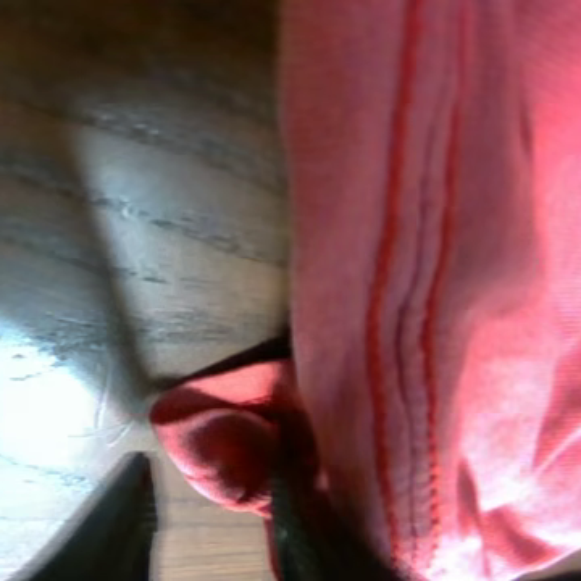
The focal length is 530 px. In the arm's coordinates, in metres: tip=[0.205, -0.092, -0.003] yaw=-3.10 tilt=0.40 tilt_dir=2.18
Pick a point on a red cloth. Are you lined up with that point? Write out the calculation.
Red cloth: at (505, 126)
Spot straight below the gripper: (209, 476)
Gap right in the picture ≈ 0.036 m
Gap up in the picture ≈ 0.064 m
Picture right, in the arm's axes = (cos(yaw), sin(yaw)) = (cos(-3.10), sin(-3.10)) = (-0.999, -0.042)
Picture up, in the arm's axes = (-sin(yaw), cos(yaw)) = (0.042, -0.999)
Move = gap right · picture right + gap up · picture up = 0.036 · (-0.999, -0.042) + 0.064 · (0.042, -0.999) = (-0.033, -0.065) m
New position = tip + move = (0.205, -0.092) + (-0.033, -0.065) = (0.172, -0.157) m
Length of the move = √((-0.033)² + (-0.065)²) = 0.073 m
Lined up (within 0.02 m)? 0.073 ≥ 0.02, so no
